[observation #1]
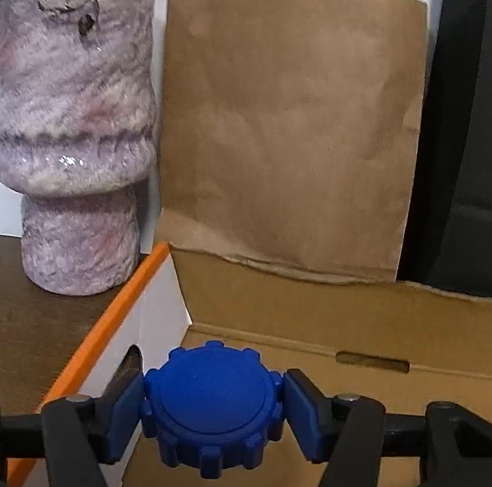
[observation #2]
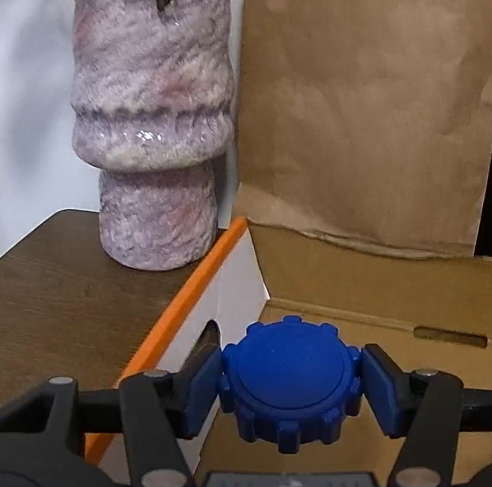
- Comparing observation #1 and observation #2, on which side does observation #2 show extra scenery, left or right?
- left
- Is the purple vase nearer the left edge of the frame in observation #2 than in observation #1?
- no
